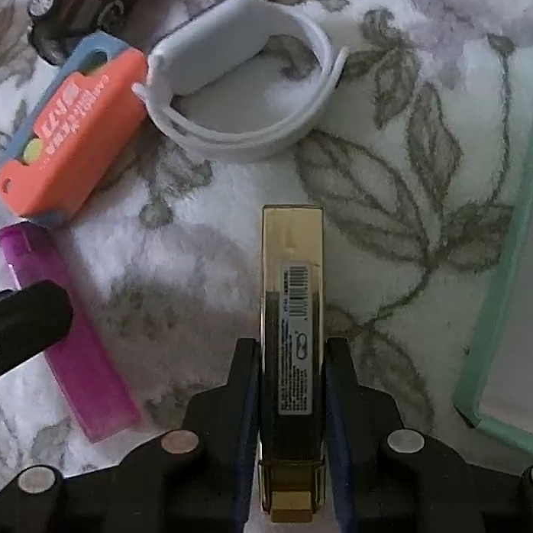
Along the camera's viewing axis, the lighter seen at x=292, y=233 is 11.5 cm out.
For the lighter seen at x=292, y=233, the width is 1.4 cm.
